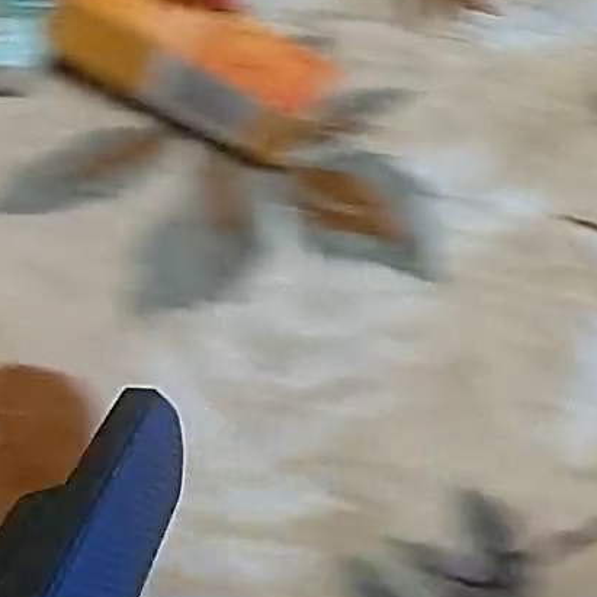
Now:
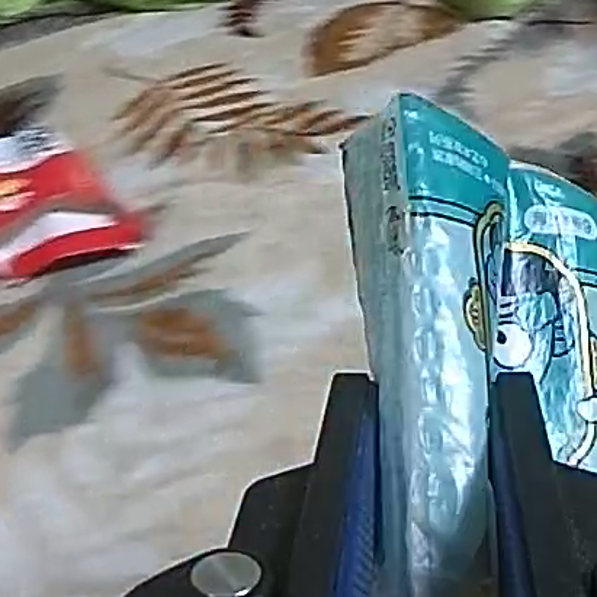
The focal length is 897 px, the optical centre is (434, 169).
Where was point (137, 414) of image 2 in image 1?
[291, 298]
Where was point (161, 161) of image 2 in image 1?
out of view
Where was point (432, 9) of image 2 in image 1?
out of view
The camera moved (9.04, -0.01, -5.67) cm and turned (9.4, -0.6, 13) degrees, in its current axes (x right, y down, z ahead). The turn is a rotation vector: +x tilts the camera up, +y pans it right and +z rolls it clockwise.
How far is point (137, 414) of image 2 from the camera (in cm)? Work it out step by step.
Same point in image 1: (291, 298)
Lens distortion: too large to triangulate
Depth by eye ≈ 33.2 cm
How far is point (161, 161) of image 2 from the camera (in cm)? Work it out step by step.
Same point in image 1: out of view, so can't triangulate
Depth by eye ≈ 49.3 cm
